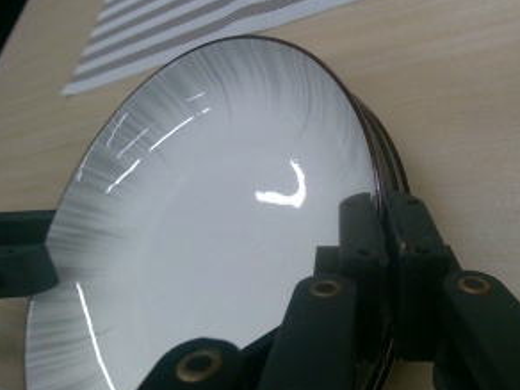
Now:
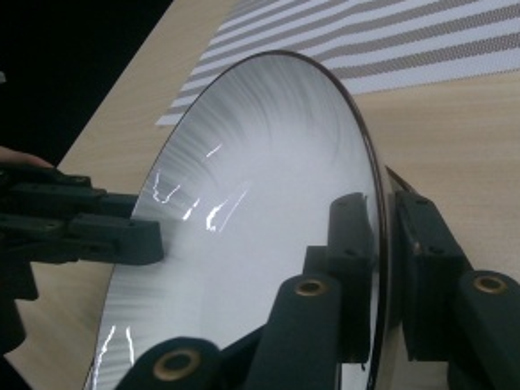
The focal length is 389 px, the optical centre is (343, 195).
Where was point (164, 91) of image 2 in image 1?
[63, 60]
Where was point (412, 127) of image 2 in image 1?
[333, 48]
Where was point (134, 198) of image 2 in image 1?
moved
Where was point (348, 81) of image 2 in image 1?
[264, 15]
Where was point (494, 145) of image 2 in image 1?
[409, 50]
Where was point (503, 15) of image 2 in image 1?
out of view
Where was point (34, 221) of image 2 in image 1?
out of view
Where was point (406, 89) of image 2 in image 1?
[323, 14]
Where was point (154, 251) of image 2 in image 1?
moved
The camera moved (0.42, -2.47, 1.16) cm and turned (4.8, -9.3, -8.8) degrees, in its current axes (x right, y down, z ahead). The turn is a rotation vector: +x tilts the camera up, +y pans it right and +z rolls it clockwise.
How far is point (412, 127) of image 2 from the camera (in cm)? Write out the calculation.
Same point in image 1: (333, 48)
Lens distortion: small
Corrected for the turn = (333, 48) rotated by (-4.8, 9.3, 8.8) degrees = (416, 87)
Parallax in y = 87 - 127 = -40 px
Pixels from centre = 87 - 195 = -108 px
Depth = (focal length * move down - pixels from centre * move ahead) / parallax = (389 * (-2.47) - (-108) * 1.16) / (-40) = (-960.83 - (-125.28)) / (-40) = -835.55 / (-40) = 20.9 cm
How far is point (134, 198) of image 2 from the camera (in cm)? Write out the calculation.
Same point in image 1: it moved, so can't triangulate
Estimated depth ≈ 21.9 cm
